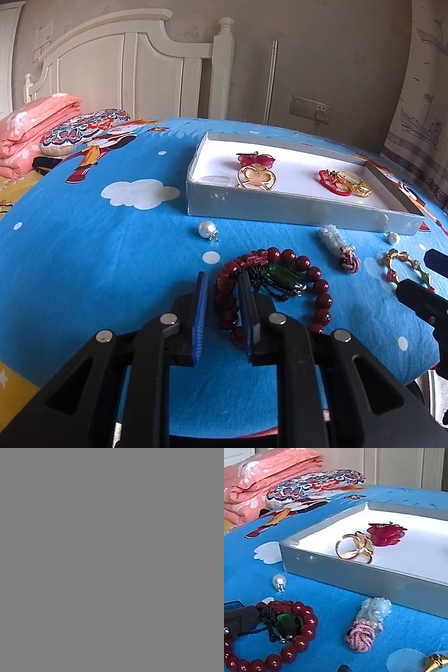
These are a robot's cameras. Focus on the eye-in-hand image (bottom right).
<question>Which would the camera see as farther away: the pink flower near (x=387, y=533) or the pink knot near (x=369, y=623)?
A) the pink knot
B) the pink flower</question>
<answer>B)</answer>
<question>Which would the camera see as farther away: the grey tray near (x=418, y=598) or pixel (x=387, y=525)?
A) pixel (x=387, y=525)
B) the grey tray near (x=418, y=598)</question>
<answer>A)</answer>
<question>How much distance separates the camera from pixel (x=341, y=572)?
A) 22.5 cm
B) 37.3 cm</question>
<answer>A)</answer>
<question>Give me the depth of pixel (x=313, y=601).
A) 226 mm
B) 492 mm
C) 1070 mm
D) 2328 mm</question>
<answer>A)</answer>
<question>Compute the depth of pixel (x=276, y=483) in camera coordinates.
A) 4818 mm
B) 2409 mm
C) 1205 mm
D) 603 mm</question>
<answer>C)</answer>
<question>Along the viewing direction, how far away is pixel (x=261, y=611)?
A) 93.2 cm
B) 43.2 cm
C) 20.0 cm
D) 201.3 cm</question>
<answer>C)</answer>
